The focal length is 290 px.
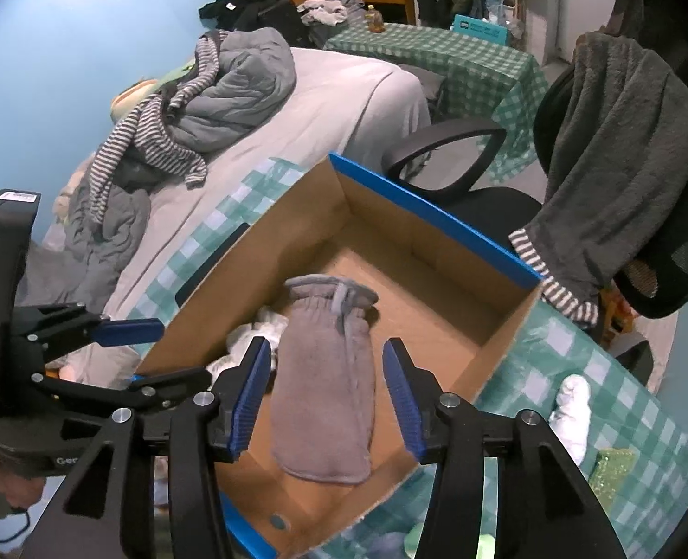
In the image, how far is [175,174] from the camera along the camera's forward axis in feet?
2.878

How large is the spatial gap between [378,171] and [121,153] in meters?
0.970

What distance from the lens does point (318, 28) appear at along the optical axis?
51.82 inches

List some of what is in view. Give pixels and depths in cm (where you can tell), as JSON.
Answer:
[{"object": "green sponge", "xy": [613, 472]}, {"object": "office chair", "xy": [671, 271]}, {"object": "box", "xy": [438, 316], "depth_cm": 28.7}]

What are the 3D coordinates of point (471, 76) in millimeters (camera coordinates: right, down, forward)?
(614, -934, 986)

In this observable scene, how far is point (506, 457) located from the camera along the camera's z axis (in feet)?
0.222

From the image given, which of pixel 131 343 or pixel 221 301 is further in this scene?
pixel 221 301

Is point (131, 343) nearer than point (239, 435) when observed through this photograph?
No

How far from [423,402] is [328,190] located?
253 millimetres

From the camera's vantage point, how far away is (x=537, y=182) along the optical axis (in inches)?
42.07

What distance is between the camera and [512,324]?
18.6 centimetres

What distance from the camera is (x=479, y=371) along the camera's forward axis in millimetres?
194

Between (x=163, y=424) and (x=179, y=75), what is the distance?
4.945 ft

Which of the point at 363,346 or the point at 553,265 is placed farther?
the point at 553,265

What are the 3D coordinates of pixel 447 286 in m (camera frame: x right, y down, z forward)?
(0.112, 0.008, 0.296)

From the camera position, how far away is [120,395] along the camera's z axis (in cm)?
9.9

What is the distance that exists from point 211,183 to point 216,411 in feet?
3.060

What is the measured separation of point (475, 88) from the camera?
1.033 meters
